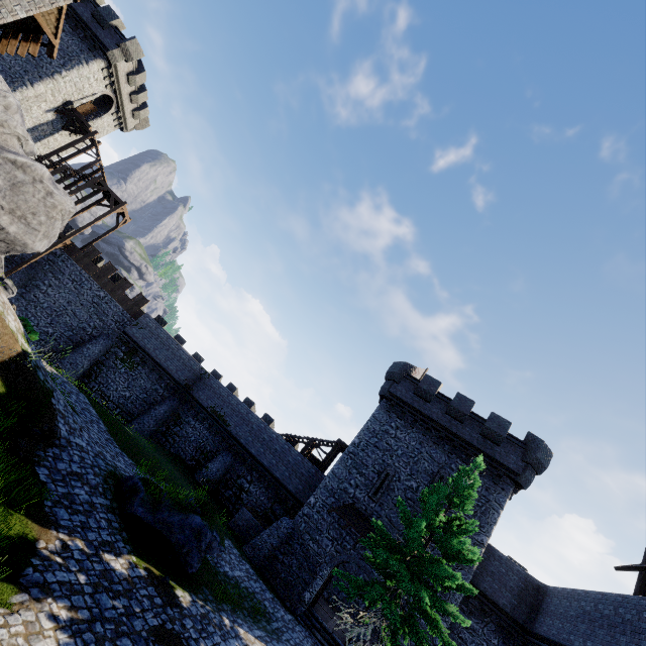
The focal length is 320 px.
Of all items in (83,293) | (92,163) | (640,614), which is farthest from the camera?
(92,163)

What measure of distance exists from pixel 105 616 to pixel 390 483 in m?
17.6

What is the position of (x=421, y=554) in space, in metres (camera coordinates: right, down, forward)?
(3.91, 9.20, 12.83)

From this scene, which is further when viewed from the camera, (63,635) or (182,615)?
(182,615)

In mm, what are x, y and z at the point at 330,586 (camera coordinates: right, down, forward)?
(587, 20481, 25062)

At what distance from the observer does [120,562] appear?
9.17m

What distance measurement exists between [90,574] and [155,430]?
2457 cm

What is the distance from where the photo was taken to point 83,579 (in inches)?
300

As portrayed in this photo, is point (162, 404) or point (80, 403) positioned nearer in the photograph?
point (80, 403)

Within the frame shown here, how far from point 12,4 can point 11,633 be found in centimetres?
1453

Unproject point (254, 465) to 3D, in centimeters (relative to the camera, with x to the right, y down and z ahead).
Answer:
(-564, 1183, 2675)

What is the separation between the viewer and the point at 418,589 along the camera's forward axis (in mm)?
11102

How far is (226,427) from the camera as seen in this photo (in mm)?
28906

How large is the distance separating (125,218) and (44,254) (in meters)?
7.93

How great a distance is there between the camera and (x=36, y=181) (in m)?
6.68

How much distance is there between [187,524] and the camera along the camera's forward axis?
1187 centimetres

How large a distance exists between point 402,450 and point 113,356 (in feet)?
87.8

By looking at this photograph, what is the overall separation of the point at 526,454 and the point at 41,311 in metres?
39.5

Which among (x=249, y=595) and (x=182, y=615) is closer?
(x=182, y=615)

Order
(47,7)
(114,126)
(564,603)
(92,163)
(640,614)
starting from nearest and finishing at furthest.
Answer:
(47,7) < (640,614) < (564,603) < (92,163) < (114,126)

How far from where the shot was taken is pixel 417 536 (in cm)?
1212

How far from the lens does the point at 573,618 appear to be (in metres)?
14.9

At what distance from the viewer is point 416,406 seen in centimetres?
2392
